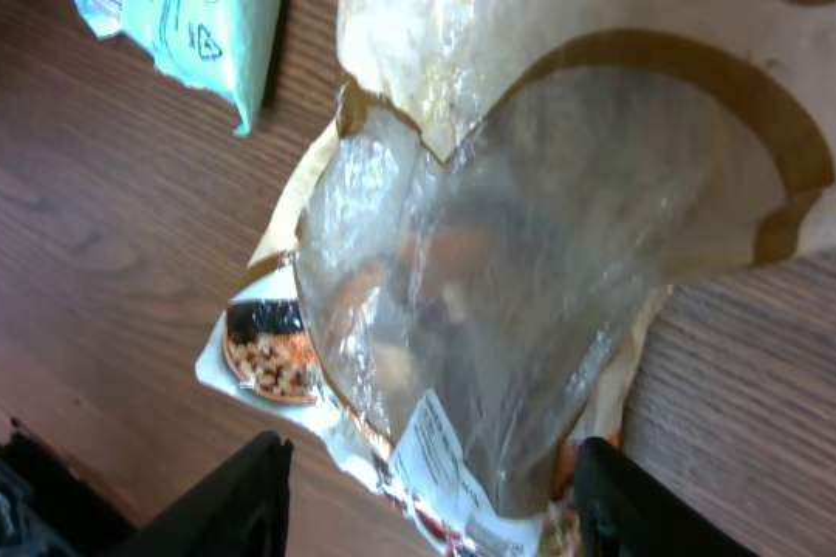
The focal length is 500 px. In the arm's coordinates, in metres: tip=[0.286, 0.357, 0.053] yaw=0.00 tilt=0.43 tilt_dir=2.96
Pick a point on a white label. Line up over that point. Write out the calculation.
White label: at (438, 480)
Where the gripper would land: (533, 330)
Offset right in the picture ≈ -0.011 m
Offset up in the picture ≈ -0.027 m
Picture right, in the arm's axes = (cos(yaw), sin(yaw)) = (cos(0.00), sin(0.00)) = (1.000, 0.000)
Picture up, in the arm's axes = (-sin(yaw), cos(yaw)) = (0.000, 1.000)
Move = offset right × picture right + offset up × picture up = -0.011 × (1.000, 0.000) + (-0.027) × (0.000, 1.000) = (-0.011, -0.027) m
New position = tip + move = (0.286, 0.357) + (-0.011, -0.027) = (0.275, 0.330) m
Distance to move = √((-0.011)² + (-0.027)²) = 0.029 m
Lined up before the move (within 0.02 m)? 0.029 ≥ 0.02, so no
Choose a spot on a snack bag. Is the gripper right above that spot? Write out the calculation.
Snack bag: at (208, 37)
Where the gripper would land: (533, 330)
Offset right in the picture ≈ -0.089 m
Offset up in the picture ≈ 0.080 m
Picture right, in the arm's axes = (cos(yaw), sin(yaw)) = (cos(0.00), sin(0.00)) = (1.000, 0.000)
Picture up, in the arm's axes = (-sin(yaw), cos(yaw)) = (0.000, 1.000)
Move = offset right × picture right + offset up × picture up = -0.089 × (1.000, 0.000) + 0.080 × (0.000, 1.000) = (-0.089, 0.080) m
New position = tip + move = (0.286, 0.357) + (-0.089, 0.080) = (0.197, 0.437) m
Distance to move = √((-0.089)² + 0.080²) = 0.120 m
Lined up (within 0.02 m)? 0.120 ≥ 0.02, so no
